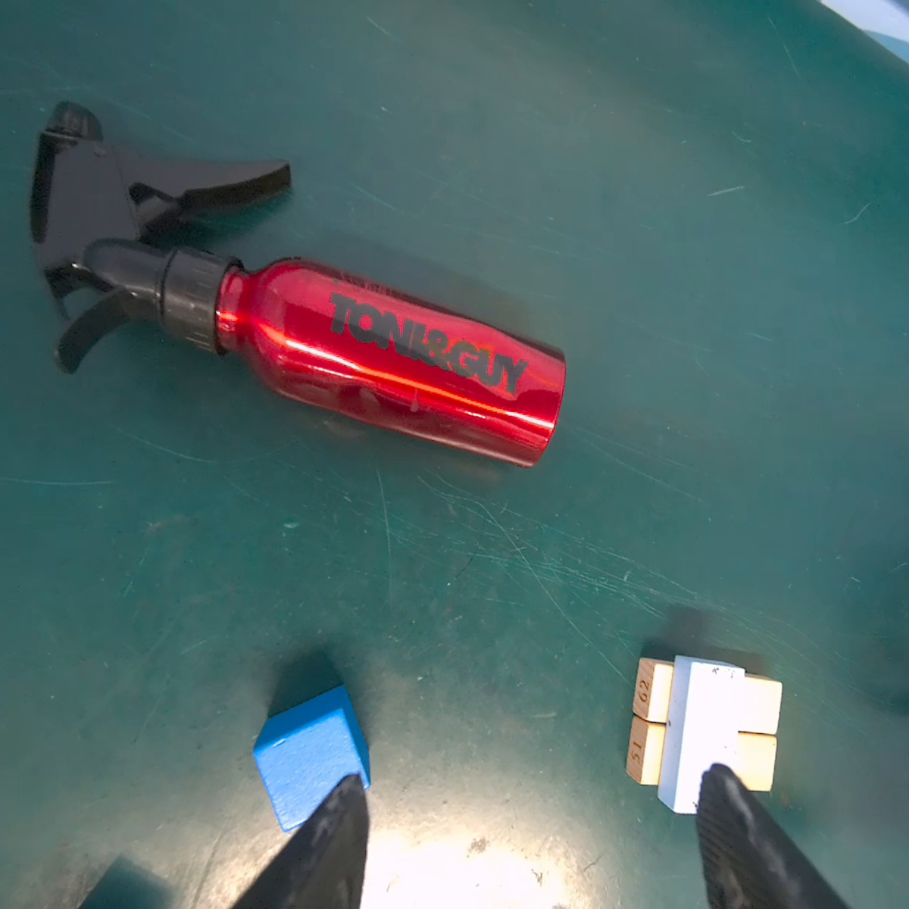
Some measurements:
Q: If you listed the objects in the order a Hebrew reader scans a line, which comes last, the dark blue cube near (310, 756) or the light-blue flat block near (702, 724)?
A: the dark blue cube
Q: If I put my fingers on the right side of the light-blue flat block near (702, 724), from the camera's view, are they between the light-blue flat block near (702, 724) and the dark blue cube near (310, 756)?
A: no
